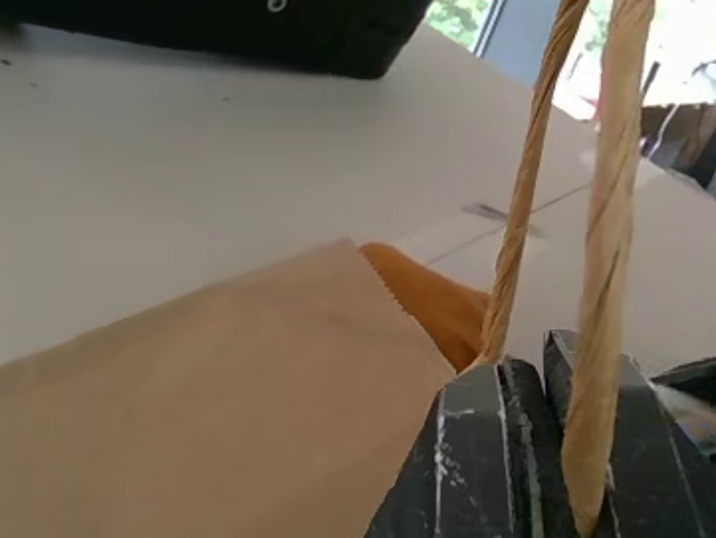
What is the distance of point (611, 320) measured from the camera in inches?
2.61

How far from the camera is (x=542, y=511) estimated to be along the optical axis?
62 mm

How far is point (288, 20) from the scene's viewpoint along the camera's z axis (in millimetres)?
545

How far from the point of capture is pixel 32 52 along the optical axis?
1.577 feet

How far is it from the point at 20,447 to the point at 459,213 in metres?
0.311

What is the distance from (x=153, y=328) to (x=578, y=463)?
0.276 metres

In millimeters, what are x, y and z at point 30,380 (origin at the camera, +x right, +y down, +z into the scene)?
(-112, 39, 283)

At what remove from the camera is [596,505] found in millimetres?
60

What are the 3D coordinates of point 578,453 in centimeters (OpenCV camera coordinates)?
(1.8, 1.5, 6.3)

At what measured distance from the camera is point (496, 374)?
0.080 m

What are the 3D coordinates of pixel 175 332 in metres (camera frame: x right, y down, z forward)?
(-0.072, 0.026, 0.323)

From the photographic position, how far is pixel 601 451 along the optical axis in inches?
2.46

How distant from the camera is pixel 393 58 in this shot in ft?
2.103

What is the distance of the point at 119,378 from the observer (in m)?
0.293
